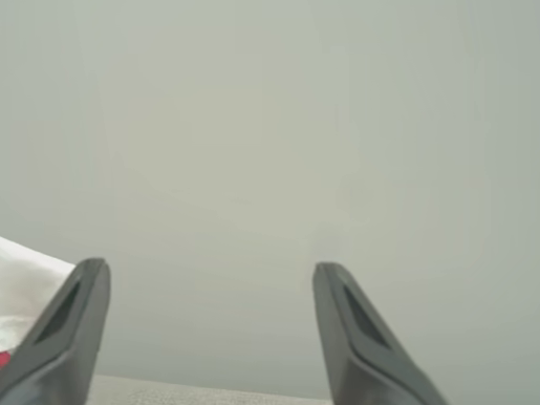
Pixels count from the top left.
**For this image, is the camera closer to the pale wall located at column 258, row 61 or not, when compared with the spot at pixel column 139, row 314?
A: No B: Yes**
B

**If you measured straight from the pale wall located at column 258, row 61 to the spot at pixel column 499, row 36 with a ruler, what would you get?
A: 186.1 centimeters B: 22.1 centimeters C: 91.5 centimeters D: 45.0 centimeters**
B

**If I'm looking through this camera, how far away is the spot at pixel column 285, row 328?
A: 274.6 centimeters B: 61.1 centimeters C: 129.6 centimeters D: 28.8 centimeters**
B

**Now find how far the spot at pixel column 234, row 23 is from the spot at pixel column 500, row 97.
A: 80.7 centimeters B: 26.4 centimeters C: 46.1 centimeters**
B

